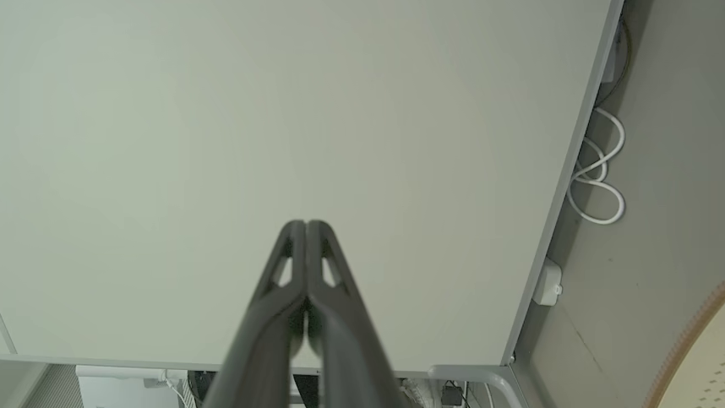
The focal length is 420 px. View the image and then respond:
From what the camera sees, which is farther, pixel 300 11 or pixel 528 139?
pixel 528 139

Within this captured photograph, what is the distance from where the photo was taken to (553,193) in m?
0.801

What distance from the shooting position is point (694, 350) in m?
0.427

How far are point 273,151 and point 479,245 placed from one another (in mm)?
441

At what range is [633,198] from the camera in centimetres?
72.4

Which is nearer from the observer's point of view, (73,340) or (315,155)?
(315,155)

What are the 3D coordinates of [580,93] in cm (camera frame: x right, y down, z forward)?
(35.3, -18.1, 71.6)

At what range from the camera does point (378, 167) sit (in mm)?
746

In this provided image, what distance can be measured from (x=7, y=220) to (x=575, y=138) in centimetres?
106.8

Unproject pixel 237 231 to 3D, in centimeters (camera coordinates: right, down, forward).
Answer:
(-24.4, 5.2, 78.1)

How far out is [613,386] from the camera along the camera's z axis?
0.753m

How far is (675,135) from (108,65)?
34.13 inches

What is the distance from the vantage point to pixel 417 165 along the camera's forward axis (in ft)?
2.465

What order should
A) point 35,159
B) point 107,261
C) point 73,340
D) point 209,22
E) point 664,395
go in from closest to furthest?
point 664,395 < point 209,22 < point 35,159 < point 107,261 < point 73,340

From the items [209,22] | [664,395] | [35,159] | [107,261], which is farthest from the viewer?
[107,261]

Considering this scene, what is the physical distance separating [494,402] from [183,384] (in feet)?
2.892

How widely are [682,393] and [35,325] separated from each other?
3.798 ft

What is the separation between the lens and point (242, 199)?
29.56 inches

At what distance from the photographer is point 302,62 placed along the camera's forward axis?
2.132 ft

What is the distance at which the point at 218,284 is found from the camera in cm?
83.6

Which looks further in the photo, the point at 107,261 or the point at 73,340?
the point at 73,340

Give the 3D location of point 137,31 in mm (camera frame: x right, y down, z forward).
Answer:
(-346, -268, 600)

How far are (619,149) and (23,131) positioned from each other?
103.3 centimetres
